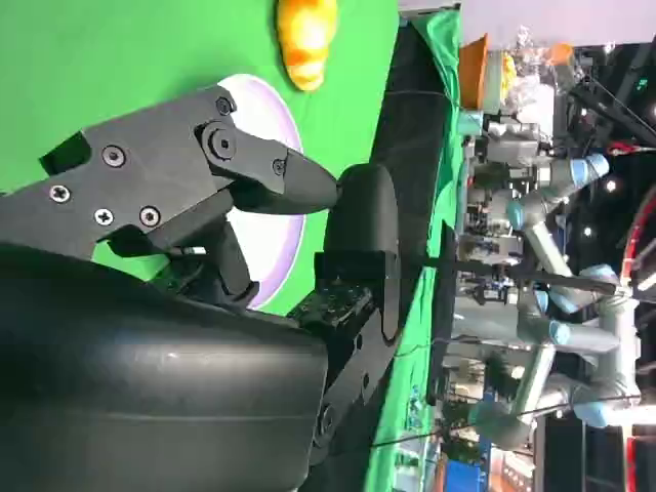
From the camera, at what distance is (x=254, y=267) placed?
387 millimetres

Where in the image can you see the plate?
[269, 219]

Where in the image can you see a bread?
(305, 35)
